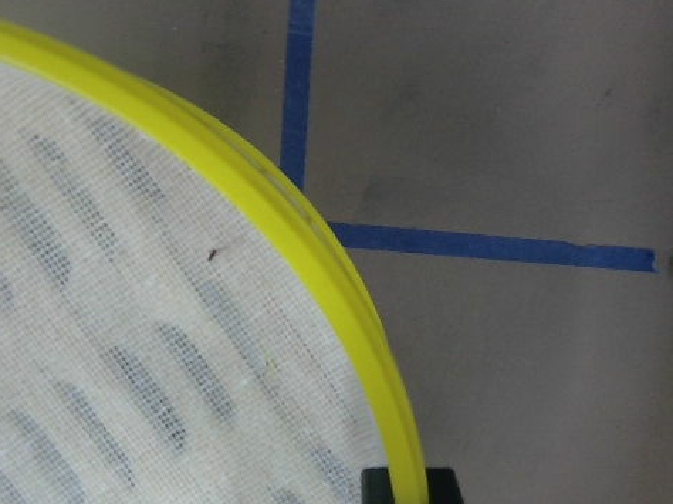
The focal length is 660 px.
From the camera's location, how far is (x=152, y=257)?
0.524ft

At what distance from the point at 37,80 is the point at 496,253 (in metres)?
0.184

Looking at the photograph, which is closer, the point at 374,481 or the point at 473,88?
the point at 374,481

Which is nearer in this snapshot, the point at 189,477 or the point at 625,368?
the point at 189,477

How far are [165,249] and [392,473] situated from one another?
7.4 centimetres

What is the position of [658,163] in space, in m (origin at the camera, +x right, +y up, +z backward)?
(0.133, 0.036, -0.266)

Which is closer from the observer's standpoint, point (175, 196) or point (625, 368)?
point (175, 196)

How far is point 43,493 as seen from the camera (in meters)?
0.172

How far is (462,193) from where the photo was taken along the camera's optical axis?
0.266m

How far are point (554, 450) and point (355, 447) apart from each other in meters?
0.157

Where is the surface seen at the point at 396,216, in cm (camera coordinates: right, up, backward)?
(2.5, 1.4, -26.7)

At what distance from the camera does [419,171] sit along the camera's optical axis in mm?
264

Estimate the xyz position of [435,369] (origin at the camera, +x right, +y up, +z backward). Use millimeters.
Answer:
(42, -50, -276)

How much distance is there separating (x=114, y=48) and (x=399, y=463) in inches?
7.78

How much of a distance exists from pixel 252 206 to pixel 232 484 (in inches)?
3.16

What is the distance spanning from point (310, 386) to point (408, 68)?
0.483 feet

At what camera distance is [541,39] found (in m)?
0.258

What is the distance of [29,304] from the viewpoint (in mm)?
162

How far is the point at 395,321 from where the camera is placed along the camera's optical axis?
273 mm

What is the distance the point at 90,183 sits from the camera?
0.156m

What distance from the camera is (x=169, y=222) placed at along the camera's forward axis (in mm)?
157
